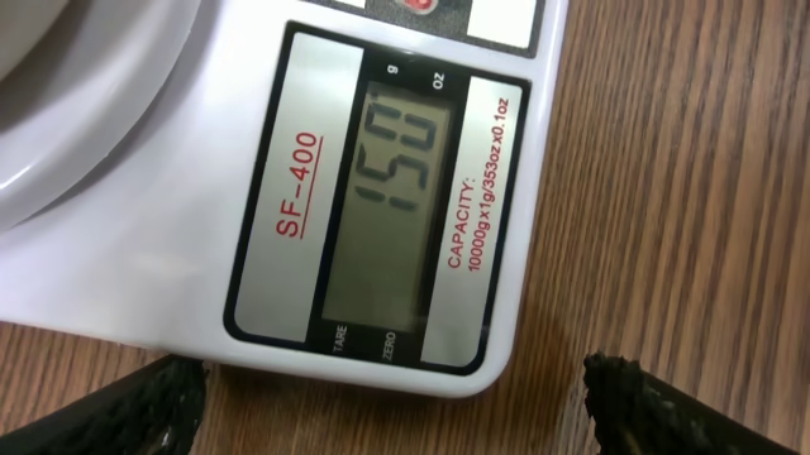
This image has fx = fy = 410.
(1) Quick one: fingertip distance to the white scale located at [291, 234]? Roughly is fine. Tell me briefly.
Solution: Around 0.04 meters, I'd say.
(2) Figure out the distance from the fingertips to the grey display located at [400, 149]. Roughly is fine. Tell me briefly.
Solution: About 0.05 meters straight-line.
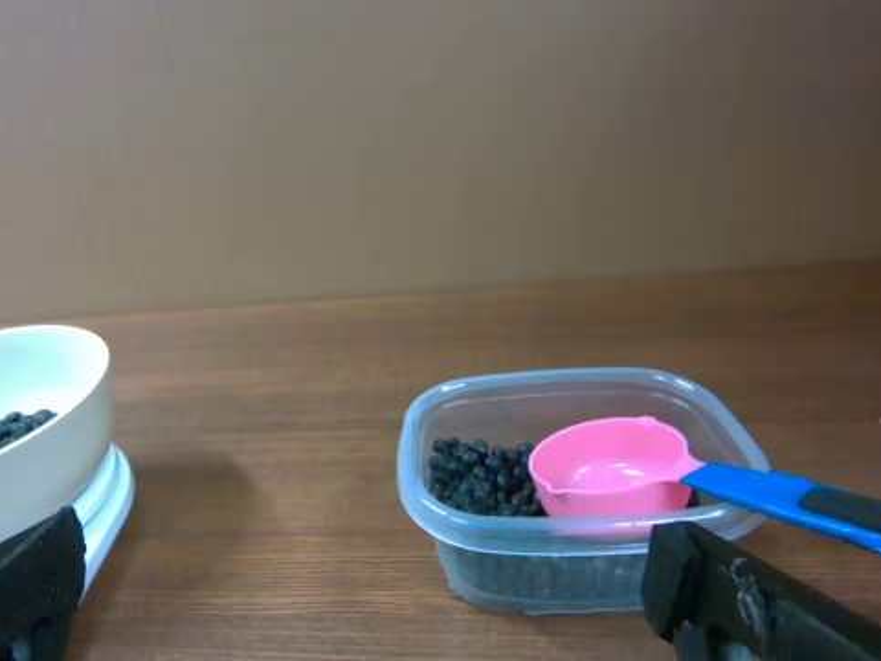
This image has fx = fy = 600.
(3) Quick one: fingertip distance to the white bowl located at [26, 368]? Roughly is fine. Tell me briefly.
Solution: Around 0.38 meters, I'd say.
(4) Figure out the distance from the fingertips to the blue-handled pink plastic scoop. Roughly is fine. Tell me briefly.
Solution: About 0.23 meters straight-line.
